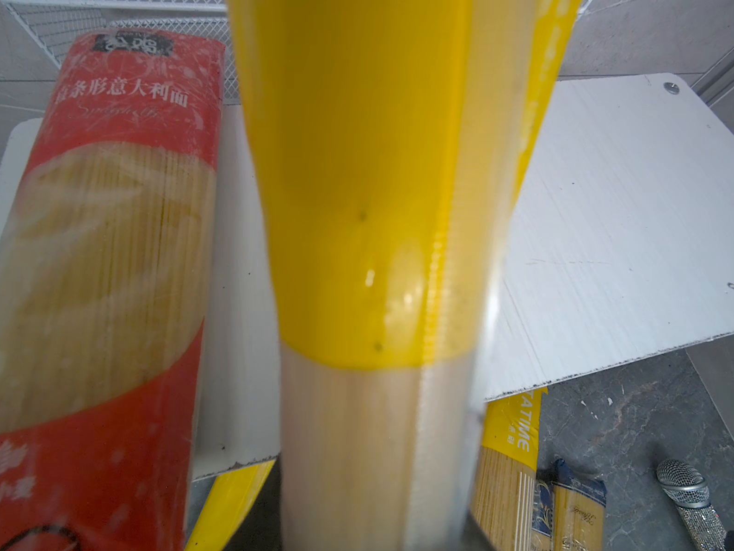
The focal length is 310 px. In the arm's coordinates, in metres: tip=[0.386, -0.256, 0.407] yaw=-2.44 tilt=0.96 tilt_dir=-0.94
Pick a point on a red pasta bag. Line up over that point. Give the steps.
Red pasta bag: at (100, 269)
Going straight down, the gripper lands at: (347, 444)
Gap right in the picture ≈ -0.098 m
Gap up in the picture ≈ 0.056 m
Picture right, in the arm's axes = (cos(yaw), sin(yaw)) = (cos(-2.44), sin(-2.44)) = (-0.764, -0.645)
Picture up, in the arm's axes = (-sin(yaw), cos(yaw)) = (0.645, -0.764)
Move = gap right * picture right + gap up * picture up = -0.098 * (-0.764, -0.645) + 0.056 * (0.645, -0.764) = (0.111, 0.020) m
Goal = tip + move = (0.386, -0.256) + (0.111, 0.020) = (0.497, -0.236) m
Distance to move = sqrt(0.111^2 + 0.020^2) = 0.113 m
Lined up to begin with (within 0.02 m)? 0.113 >= 0.02, so no
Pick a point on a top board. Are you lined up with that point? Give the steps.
Top board: at (637, 216)
Going straight down, the gripper lands at: (347, 444)
Gap right in the picture ≈ 0.187 m
Gap up in the picture ≈ 0.118 m
Picture right, in the arm's axes = (cos(yaw), sin(yaw)) = (cos(-2.44), sin(-2.44)) = (-0.764, -0.645)
Picture up, in the arm's axes = (-sin(yaw), cos(yaw)) = (0.645, -0.764)
Move = gap right * picture right + gap up * picture up = 0.187 * (-0.764, -0.645) + 0.118 * (0.645, -0.764) = (-0.067, -0.211) m
Goal = tip + move = (0.386, -0.256) + (-0.067, -0.211) = (0.319, -0.467) m
Distance to move = sqrt((-0.067)^2 + (-0.211)^2) = 0.221 m
Lined up (within 0.02 m)? 0.221 >= 0.02, so no
